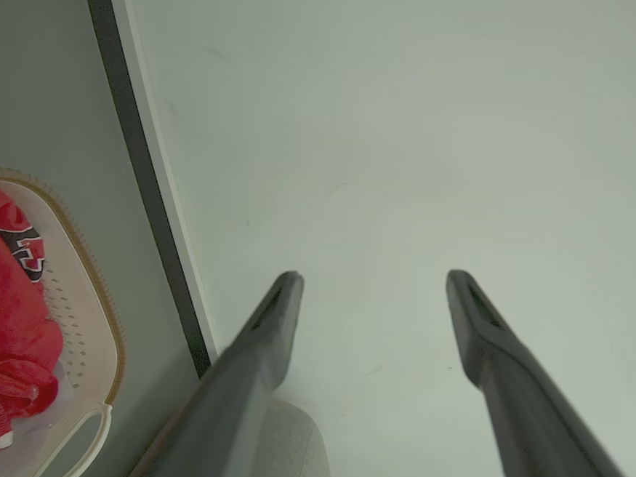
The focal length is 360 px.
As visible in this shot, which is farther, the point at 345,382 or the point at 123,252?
the point at 345,382

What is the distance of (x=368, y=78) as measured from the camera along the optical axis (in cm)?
53.1

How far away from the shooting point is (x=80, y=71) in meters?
0.57

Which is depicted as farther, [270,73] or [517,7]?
[270,73]

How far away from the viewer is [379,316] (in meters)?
0.71

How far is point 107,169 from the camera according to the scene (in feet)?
2.05

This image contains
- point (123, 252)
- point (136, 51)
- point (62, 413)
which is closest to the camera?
point (62, 413)

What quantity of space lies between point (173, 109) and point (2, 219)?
1.128 feet

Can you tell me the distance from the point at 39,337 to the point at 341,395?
60.8 cm

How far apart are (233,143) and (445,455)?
2.900ft

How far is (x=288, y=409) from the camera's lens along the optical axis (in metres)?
0.71

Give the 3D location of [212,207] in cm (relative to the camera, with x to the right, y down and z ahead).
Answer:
(-19.1, -5.6, 68.5)

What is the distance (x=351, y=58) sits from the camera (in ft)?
1.72

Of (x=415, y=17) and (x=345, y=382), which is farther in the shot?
(x=345, y=382)

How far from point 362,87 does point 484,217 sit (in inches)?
11.42

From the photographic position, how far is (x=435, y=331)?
693 mm

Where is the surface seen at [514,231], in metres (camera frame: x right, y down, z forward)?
(0.340, -0.013, 0.573)

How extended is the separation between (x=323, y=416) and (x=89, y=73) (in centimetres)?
83.3

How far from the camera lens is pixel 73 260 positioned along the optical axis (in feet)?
1.34

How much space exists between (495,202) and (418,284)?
206 mm

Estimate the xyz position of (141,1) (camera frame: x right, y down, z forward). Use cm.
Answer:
(-26.0, -35.1, 56.1)

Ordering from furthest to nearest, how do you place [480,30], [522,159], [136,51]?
[136,51]
[522,159]
[480,30]

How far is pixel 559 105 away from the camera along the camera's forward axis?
48.1cm
